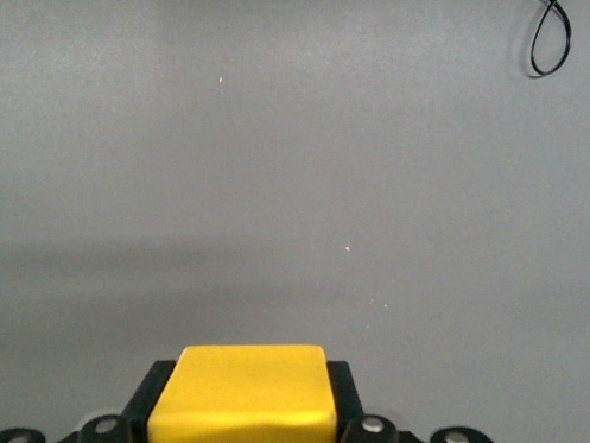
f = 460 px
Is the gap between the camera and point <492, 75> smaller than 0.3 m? No.
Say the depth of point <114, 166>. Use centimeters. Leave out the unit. 50.6
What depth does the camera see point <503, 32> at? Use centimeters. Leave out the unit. 49.1
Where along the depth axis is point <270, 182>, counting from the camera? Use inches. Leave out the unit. 20.3
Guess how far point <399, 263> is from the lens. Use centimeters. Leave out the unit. 54.4
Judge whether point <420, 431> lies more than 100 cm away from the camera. No.
